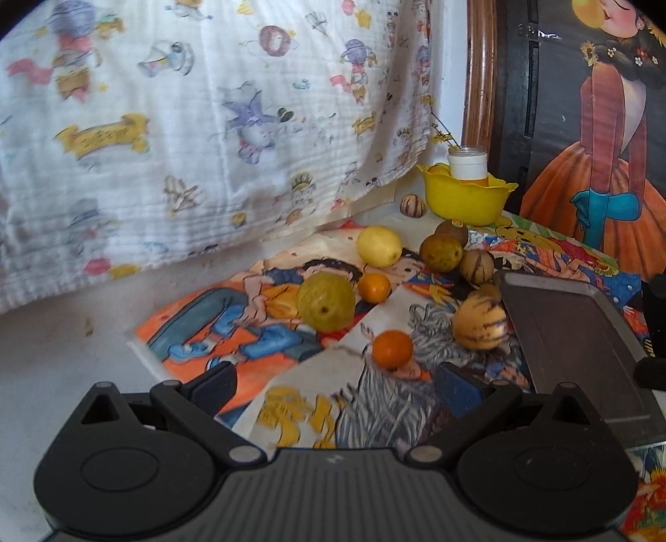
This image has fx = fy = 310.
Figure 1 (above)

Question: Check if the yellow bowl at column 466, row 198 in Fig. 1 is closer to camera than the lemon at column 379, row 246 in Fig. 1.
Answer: no

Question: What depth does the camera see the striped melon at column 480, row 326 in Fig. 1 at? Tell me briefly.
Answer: Depth: 246 mm.

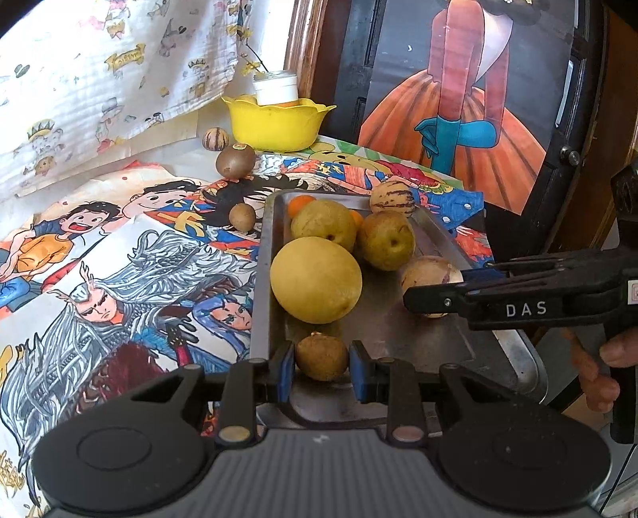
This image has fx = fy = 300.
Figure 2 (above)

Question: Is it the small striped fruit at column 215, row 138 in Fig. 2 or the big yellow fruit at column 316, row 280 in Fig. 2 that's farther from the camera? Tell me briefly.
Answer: The small striped fruit is the more distant one.

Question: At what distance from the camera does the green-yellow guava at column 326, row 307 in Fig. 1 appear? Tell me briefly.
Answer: About 255 mm.

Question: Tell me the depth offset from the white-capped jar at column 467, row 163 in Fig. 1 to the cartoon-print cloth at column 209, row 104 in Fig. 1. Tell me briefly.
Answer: Estimated -328 mm.

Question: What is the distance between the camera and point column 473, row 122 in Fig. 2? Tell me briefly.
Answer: About 703 mm.

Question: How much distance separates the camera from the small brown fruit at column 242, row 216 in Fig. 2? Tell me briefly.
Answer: The depth is 269 mm.

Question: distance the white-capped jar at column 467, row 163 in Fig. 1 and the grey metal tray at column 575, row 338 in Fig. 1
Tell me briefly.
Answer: Straight line: 390 mm.

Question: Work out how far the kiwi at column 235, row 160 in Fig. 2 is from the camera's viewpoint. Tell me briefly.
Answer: Estimated at 367 mm.

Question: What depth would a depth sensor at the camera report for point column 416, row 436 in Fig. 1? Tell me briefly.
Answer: Looks like 181 mm.

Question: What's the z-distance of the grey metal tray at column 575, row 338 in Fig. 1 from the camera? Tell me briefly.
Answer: That's 278 mm.

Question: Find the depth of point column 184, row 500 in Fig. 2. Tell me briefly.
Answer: That's 37 mm.

